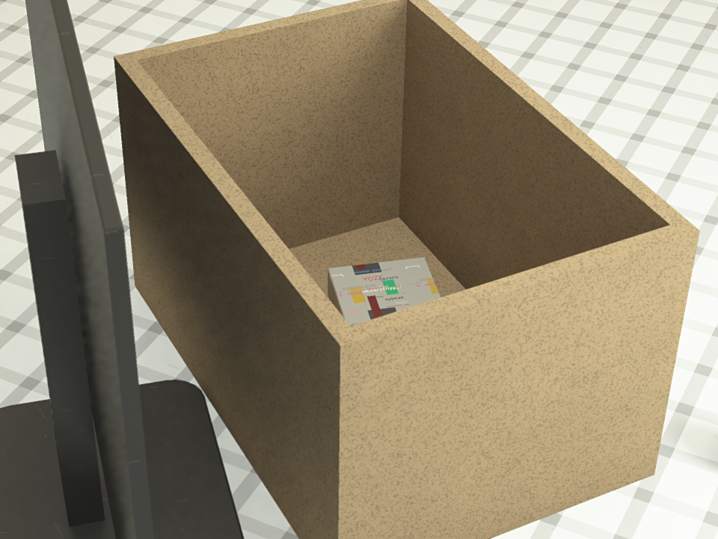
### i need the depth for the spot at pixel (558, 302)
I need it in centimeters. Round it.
about 95 cm

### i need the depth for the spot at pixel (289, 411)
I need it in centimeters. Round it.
about 100 cm

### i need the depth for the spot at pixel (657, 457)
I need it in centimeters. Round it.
about 110 cm

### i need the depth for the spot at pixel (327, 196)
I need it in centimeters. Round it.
about 131 cm

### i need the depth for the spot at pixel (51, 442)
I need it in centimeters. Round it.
about 111 cm

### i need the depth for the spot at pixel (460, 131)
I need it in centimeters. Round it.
about 121 cm

